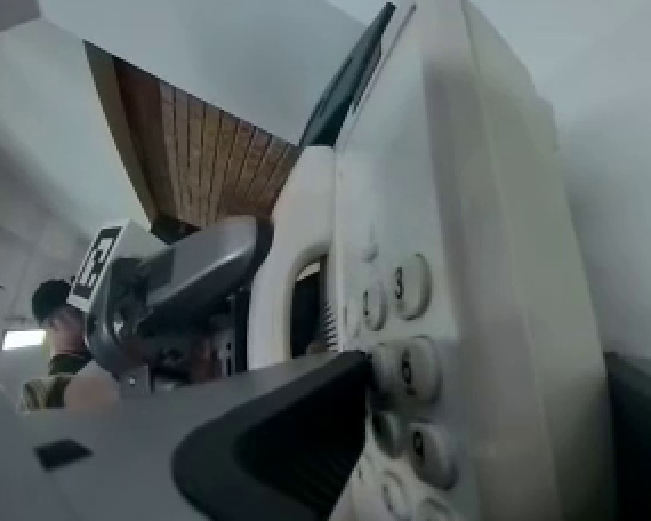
Operator: Please report the distance between the lens and the keypad seen at [400, 378].
Robot: about 0.082 metres
Operator: Please compare the spot at [496, 286] and the spot at [231, 177] and say which is nearer to the camera.
Robot: the spot at [496, 286]
Operator: How far is the spot at [384, 437] from where the picture was taken?
Robot: about 0.094 metres
Operator: Need depth of the spot at [263, 350] from the camera.
Robot: about 0.151 metres
